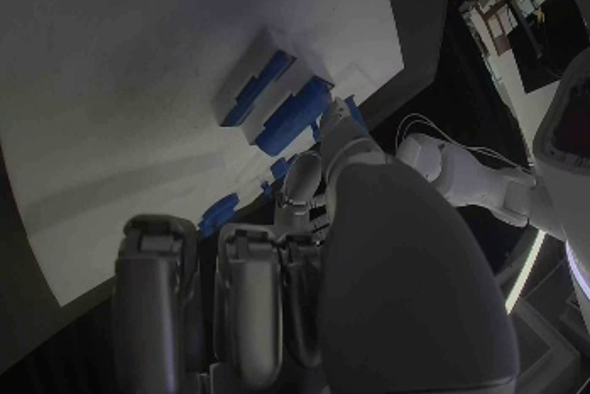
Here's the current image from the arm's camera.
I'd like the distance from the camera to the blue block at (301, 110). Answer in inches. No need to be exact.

The distance between the lens and the blue block at (301, 110) is 6 in.

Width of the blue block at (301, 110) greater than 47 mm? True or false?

False

